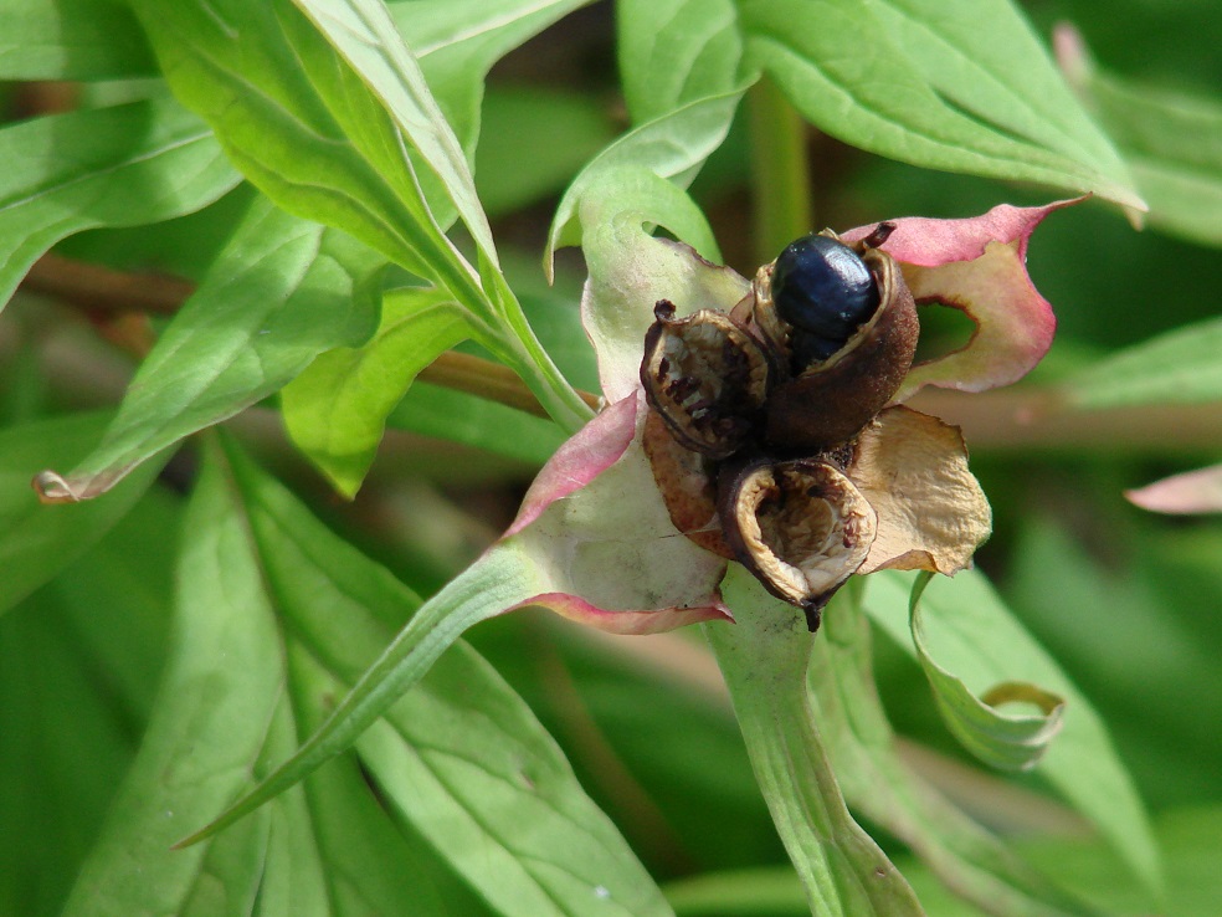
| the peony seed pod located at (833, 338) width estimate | 1.2cm |
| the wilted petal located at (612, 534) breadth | 1.5cm |
